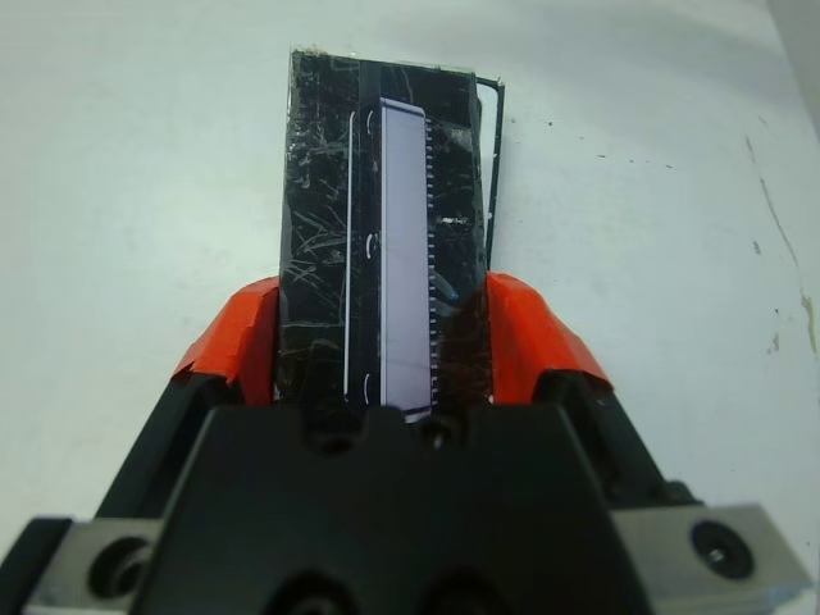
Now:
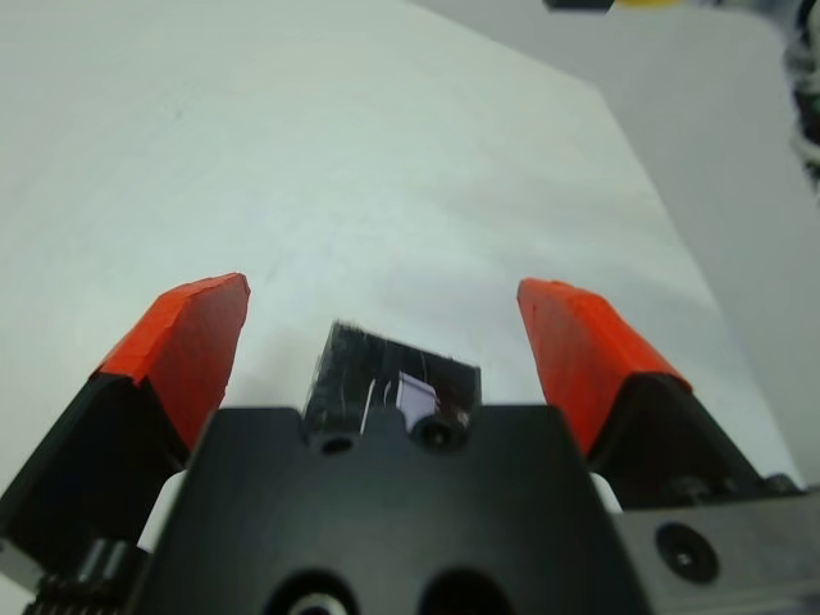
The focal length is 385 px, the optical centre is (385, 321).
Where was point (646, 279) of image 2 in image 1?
[705, 25]
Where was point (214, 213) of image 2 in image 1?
[287, 23]
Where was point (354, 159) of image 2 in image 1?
out of view
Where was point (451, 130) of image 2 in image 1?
out of view
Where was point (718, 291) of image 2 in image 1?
[792, 36]
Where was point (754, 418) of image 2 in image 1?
[798, 145]
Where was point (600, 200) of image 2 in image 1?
out of view
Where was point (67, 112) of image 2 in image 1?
out of view
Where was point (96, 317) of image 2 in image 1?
[233, 106]
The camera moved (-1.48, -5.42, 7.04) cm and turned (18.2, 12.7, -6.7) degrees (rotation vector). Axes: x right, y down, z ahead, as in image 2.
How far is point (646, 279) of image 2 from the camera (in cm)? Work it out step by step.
Match in image 1: (705, 25)
Lens distortion: too large to triangulate
Estimated depth ≈ 26.9 cm
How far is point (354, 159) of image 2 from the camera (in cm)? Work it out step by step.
Match in image 1: out of view, so can't triangulate
Estimated depth ≈ 23.7 cm
